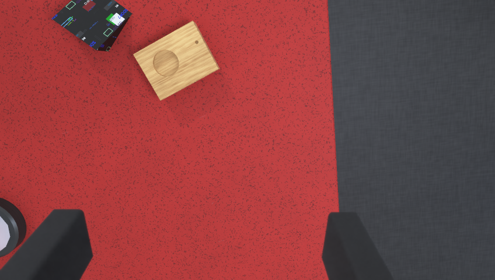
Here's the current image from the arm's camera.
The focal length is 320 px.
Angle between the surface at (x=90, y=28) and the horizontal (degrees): 31°
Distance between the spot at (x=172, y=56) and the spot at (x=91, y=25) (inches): 4.0 in
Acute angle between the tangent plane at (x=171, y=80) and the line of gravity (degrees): 90°
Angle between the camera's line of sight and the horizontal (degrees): 77°
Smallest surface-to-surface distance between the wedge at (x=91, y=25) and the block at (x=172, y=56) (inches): 1.3 in
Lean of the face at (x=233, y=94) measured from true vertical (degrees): 90°
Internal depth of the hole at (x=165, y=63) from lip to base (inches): 0.2 in
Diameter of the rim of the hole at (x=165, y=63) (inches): 1.3 in
